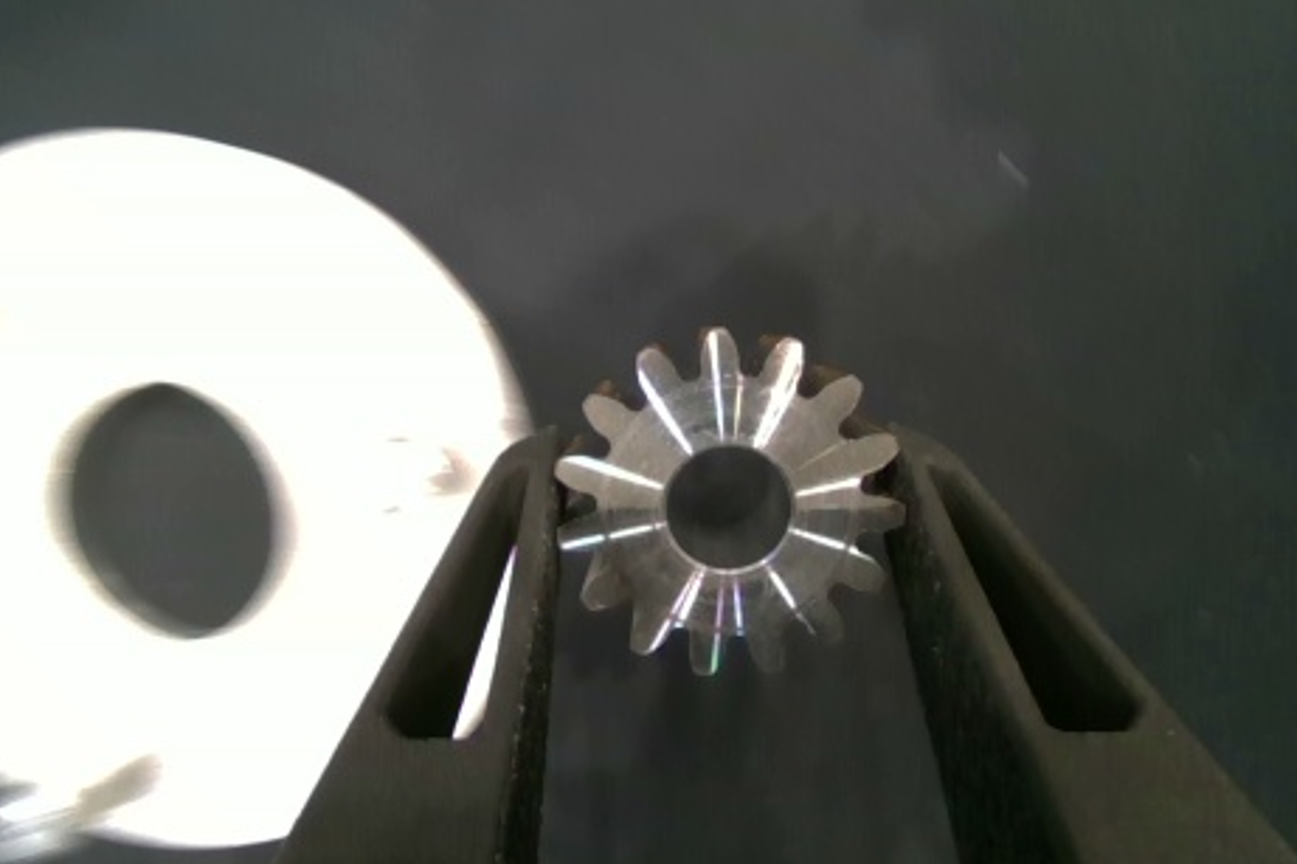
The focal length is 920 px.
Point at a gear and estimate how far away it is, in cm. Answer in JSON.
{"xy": [724, 524], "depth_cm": 10.7}
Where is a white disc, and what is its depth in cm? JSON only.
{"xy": [175, 263], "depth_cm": 16.5}
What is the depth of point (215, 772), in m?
0.18
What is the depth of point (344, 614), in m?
0.17
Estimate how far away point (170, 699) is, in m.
0.18
